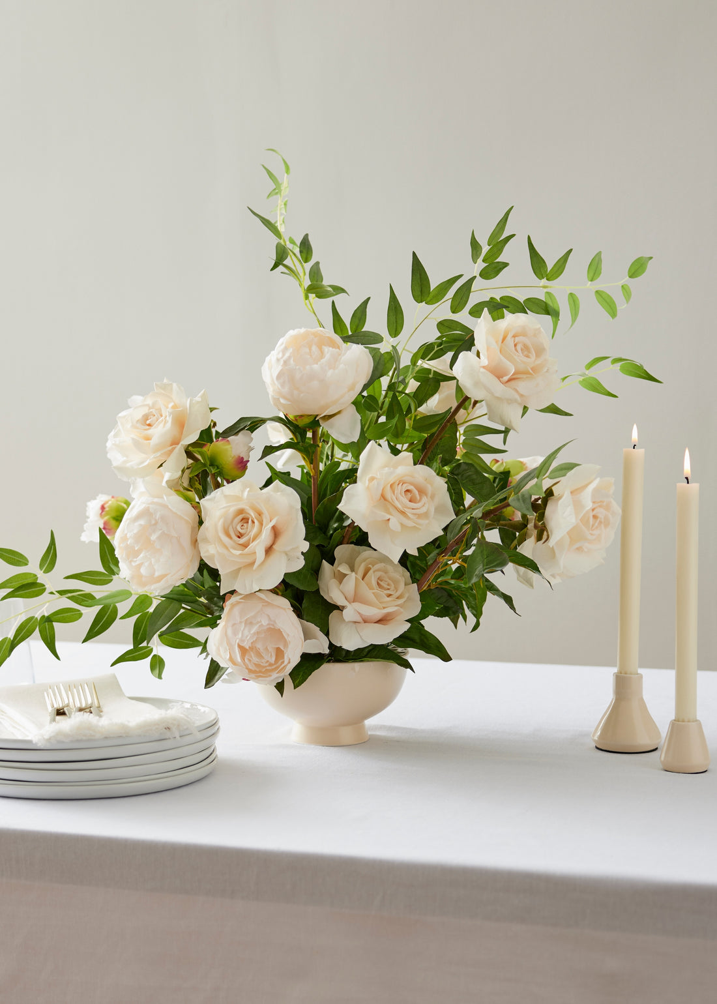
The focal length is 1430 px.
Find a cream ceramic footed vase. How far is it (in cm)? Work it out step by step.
Location: (336, 701)
Edge pixels: (281, 714), (405, 678)
Size in the image = √((405 − 281)² + (714 − 678)²) = 129 px
True size ≈ 13.2 cm
Depth = focal length × true size ÷ size in the image = 1430 × 13.2 ÷ 129 = 146.3 cm
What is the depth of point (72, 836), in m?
1.237
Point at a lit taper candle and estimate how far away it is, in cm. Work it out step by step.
Location: (629, 556)
Edge pixels: (626, 671), (635, 426)
Size in the image = √((635 − 626)² + (671 − 426)²) = 245 px
True size ≈ 25.4 cm
Depth = focal length × true size ÷ size in the image = 1430 × 25.4 ÷ 245 = 148.3 cm
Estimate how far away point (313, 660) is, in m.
1.423
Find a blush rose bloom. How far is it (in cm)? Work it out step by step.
Location: (573, 526)
Edge pixels: (531, 585), (598, 468)
Size in the image = √((598 − 531)² + (585 − 468)²) = 135 px
True size ≈ 12.8 cm
Depth = focal length × true size ÷ size in the image = 1430 × 12.8 ÷ 135 = 135.6 cm
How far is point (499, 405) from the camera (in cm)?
136.4
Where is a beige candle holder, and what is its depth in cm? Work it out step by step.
Location: (627, 719)
Edge pixels: (627, 752), (628, 673)
Size in the image = √((628 − 627)² + (752 − 673)²) = 79 px
True size ≈ 8.2 cm
Depth = focal length × true size ÷ size in the image = 1430 × 8.2 ÷ 79 = 148.4 cm
